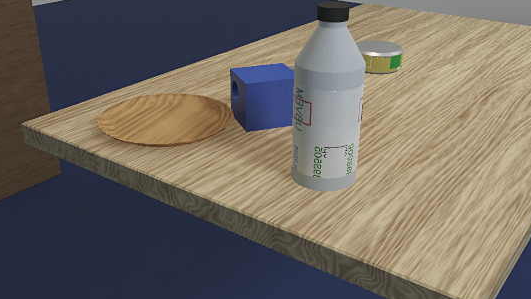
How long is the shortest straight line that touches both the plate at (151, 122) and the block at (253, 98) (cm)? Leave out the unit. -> 0.5
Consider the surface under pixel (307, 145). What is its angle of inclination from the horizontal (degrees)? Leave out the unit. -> 90
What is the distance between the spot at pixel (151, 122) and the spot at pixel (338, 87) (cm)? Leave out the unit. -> 29.2
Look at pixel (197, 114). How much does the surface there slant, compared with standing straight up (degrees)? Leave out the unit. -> 90
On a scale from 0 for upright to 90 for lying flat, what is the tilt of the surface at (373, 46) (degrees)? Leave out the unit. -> 90
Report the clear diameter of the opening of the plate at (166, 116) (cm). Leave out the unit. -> 16.3
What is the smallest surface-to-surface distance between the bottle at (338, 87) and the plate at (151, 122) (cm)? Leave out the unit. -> 10.9
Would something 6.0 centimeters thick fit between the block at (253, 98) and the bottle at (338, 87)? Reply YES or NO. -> YES.
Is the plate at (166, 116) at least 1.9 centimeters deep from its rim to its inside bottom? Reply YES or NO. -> NO.
